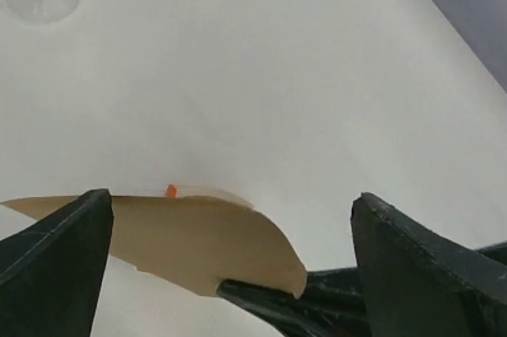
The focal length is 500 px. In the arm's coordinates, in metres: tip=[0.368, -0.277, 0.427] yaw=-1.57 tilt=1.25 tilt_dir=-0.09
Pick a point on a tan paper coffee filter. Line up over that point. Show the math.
Tan paper coffee filter: pixel (195, 256)
Where the gripper would land: (132, 294)
Offset right in the picture ~ 0.001 m
Offset up in the picture ~ -0.007 m (measured parallel to the ground, though from here the point appears above the landing spot)
Picture right, in the arm's axes = (cos(yaw), sin(yaw)) = (cos(-1.57), sin(-1.57)) = (0.001, -1.000)
Picture up, in the arm's axes = (-sin(yaw), cos(yaw)) = (1.000, 0.001)
Move = offset right * picture right + offset up * picture up = 0.001 * (0.001, -1.000) + (-0.007) * (1.000, 0.001) = (-0.007, -0.001) m
New position = tip + move = (0.368, -0.277) + (-0.007, -0.001) = (0.361, -0.278) m
Distance to move = sqrt((-0.007)**2 + (-0.001)**2) = 0.007 m
Lined up already (within 0.02 m)? 0.007 < 0.02, so yes
